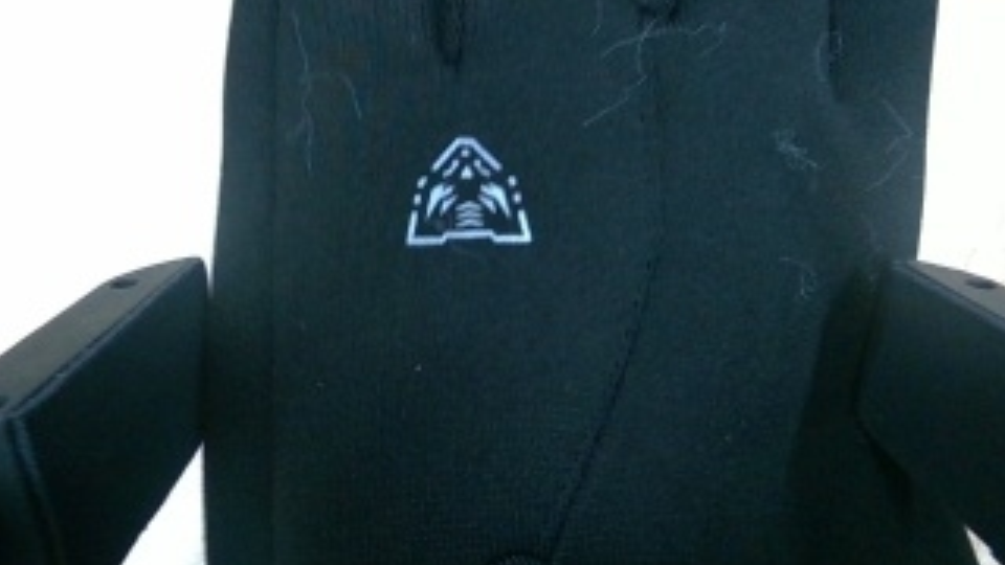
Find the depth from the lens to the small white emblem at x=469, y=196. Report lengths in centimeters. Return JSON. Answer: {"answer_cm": 9.2}
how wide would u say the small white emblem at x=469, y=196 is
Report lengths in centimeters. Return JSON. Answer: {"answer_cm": 1.4}
